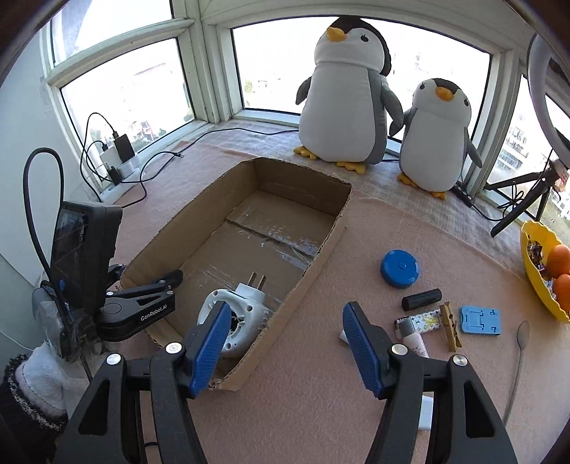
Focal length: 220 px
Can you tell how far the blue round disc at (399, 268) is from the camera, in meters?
~0.237m.
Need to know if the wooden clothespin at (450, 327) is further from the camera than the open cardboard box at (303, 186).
Nope.
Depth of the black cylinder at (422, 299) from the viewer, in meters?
~0.210m.
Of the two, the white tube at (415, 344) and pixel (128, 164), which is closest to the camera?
The white tube at (415, 344).
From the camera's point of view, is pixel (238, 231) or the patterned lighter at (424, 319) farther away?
Pixel (238, 231).
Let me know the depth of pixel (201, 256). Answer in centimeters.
~27.8cm.
